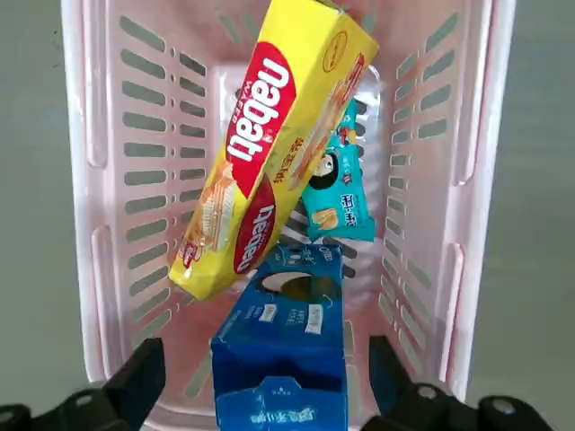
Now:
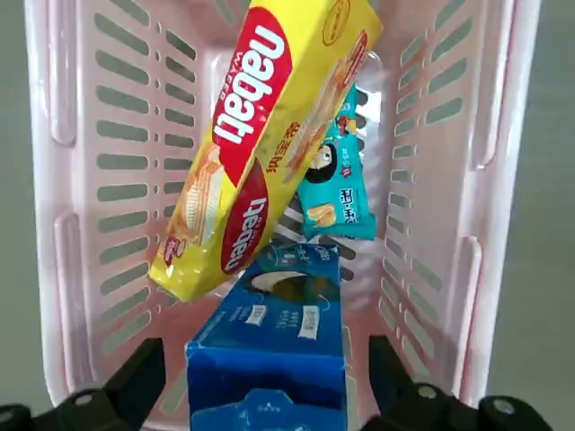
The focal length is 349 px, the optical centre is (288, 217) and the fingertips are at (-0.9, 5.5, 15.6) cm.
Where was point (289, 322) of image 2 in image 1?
[297, 319]
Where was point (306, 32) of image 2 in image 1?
[308, 65]
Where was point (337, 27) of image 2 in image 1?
[336, 56]
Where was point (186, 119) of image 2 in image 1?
[198, 132]
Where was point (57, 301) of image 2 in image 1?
[95, 302]
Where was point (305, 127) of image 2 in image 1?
[309, 141]
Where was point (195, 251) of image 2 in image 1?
[211, 256]
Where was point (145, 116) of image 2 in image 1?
[163, 133]
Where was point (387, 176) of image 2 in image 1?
[385, 181]
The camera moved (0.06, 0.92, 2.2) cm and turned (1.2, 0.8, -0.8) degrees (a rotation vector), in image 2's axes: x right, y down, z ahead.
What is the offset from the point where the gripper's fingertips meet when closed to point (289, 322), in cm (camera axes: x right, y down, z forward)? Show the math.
Match in image 1: (297, 319)
Lens distortion: small
Without the rotation = (297, 319) rotated by (-1.2, -0.8, 0.8) degrees = (291, 327)
Shift in y = 327 - 322 = 5 px, too small to triangulate
Estimated depth ≈ 14.8 cm
Right of the camera = (x - centre x) * depth / focal length = (289 - 288) * 14.8 / 349 = 0.0 cm
Down from the camera = (y - centre y) * depth / focal length = (322 - 217) * 14.8 / 349 = 4.5 cm
From the fingertips = (right, down, depth) - fingertips = (0.0, 4.5, 14.8) - (-0.9, 5.5, 15.6) = (0.9, -1.0, -0.8) cm
Would the fingertips close on that exact spot? maybe
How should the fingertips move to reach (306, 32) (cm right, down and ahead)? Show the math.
Match in image 1: (308, 65)
Lens distortion: small
Without the rotation = (308, 65) rotated by (-1.2, -0.8, 0.8) degrees = (305, 74)
Shift in y = 74 - 32 = 42 px
Pixels from centre = 74 - 217 = -143 px
Depth = (focal length * move down - pixels from centre * move ahead) / shift = (349 * 0.92 - (-143) * 2.2) / 42 = (321.08 - (-314.6)) / 42 = 635.68 / 42 = 15.1 cm
Right of the camera = (x - centre x) * depth / focal length = (306 - 288) * 15.1 / 349 = 0.8 cm
Down from the camera = (y - centre y) * depth / focal length = (32 - 217) * 15.1 / 349 = -8.0 cm
From the fingertips = (right, down, depth) - fingertips = (0.8, -8.0, 15.1) - (-0.9, 5.5, 15.6) = (1.7, -13.5, -0.5) cm
Would the fingertips close on that exact spot? no
